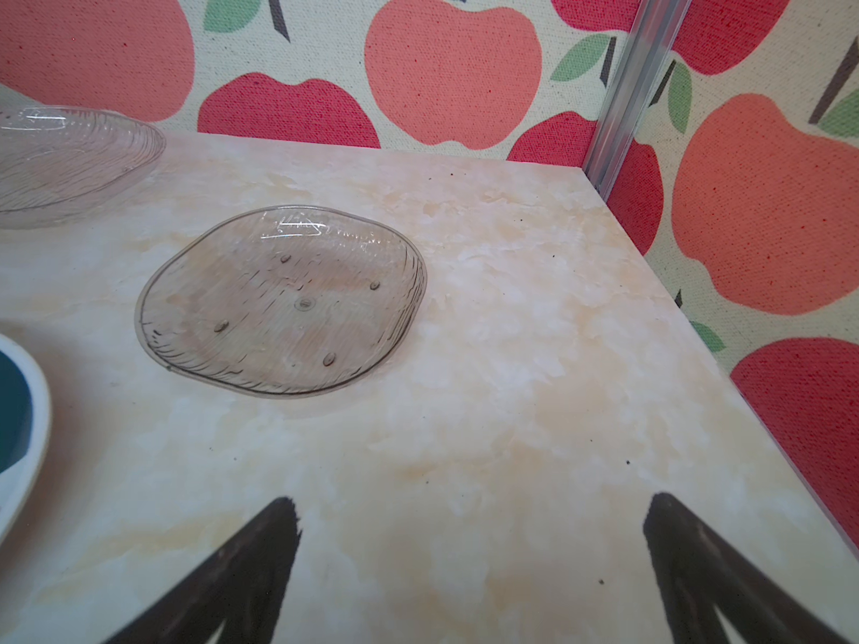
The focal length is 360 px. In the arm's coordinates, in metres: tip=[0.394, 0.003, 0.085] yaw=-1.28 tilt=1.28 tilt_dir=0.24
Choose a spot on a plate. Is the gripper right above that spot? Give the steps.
Plate: at (68, 153)
Spot straight below the gripper: (438, 585)
Error right in the picture ≈ -0.319 m
Error up in the picture ≈ 0.264 m
Picture right, in the arm's axes = (cos(yaw), sin(yaw)) = (cos(-1.28), sin(-1.28)) = (0.287, -0.958)
Picture up, in the arm's axes = (-sin(yaw), cos(yaw)) = (0.958, 0.287)
Move = error right · picture right + error up · picture up = -0.319 · (0.287, -0.958) + 0.264 · (0.958, 0.287) = (0.161, 0.381) m
New position = tip + move = (0.394, 0.003) + (0.161, 0.381) = (0.555, 0.384) m
Length of the move = √(0.161² + 0.381²) = 0.414 m
Lined up (within 0.02 m)? 0.414 ≥ 0.02, so no
